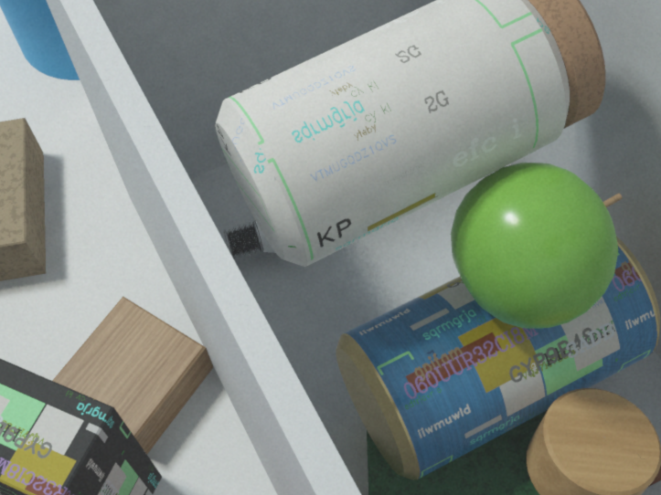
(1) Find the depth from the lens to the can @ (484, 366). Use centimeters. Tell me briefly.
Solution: Its depth is about 36.5 cm.
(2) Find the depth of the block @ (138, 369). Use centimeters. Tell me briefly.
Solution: Its depth is about 43.9 cm.
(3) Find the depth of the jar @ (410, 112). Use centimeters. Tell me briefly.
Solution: Its depth is about 31.3 cm.
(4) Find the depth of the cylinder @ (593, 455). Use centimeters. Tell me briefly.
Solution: Its depth is about 36.5 cm.
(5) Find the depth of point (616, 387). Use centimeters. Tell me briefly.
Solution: Its depth is about 44.9 cm.
